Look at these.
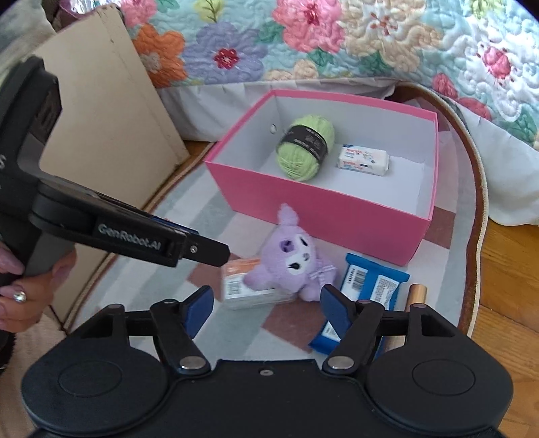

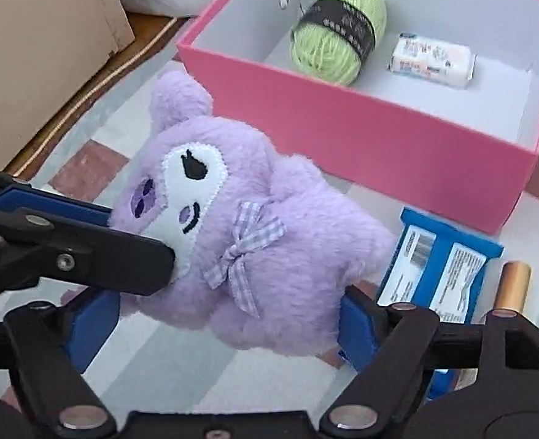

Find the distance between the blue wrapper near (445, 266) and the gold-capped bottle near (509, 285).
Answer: ~5.0 cm.
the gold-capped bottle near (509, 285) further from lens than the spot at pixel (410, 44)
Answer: No.
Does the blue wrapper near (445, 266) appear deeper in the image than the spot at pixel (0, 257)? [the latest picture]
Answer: Yes.
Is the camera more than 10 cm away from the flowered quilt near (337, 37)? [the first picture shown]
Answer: Yes.
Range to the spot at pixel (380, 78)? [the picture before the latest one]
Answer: ~32.0 cm.
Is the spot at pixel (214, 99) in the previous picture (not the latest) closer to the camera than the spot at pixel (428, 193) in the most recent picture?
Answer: No.
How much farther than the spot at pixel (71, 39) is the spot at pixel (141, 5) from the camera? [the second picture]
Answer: ~9.2 cm.
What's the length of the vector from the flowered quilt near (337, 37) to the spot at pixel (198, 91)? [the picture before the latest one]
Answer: ~28.9 cm.
